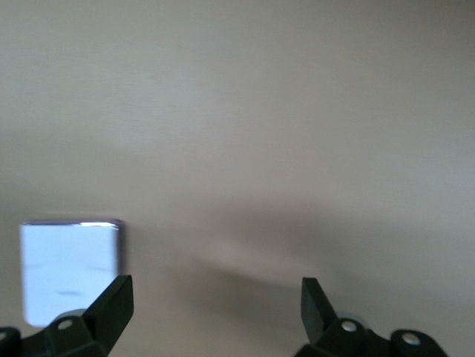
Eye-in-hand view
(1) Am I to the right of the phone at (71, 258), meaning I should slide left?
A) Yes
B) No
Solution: A) Yes
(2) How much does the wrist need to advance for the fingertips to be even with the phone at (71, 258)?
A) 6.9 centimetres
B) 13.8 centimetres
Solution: A) 6.9 centimetres
